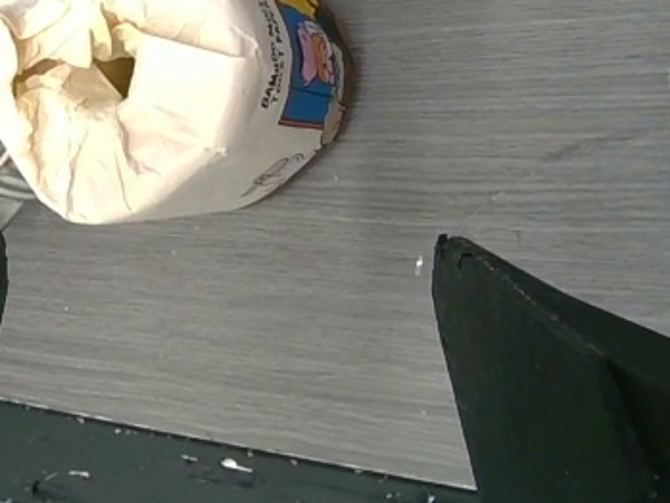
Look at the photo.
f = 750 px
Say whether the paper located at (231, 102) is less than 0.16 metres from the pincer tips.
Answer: yes
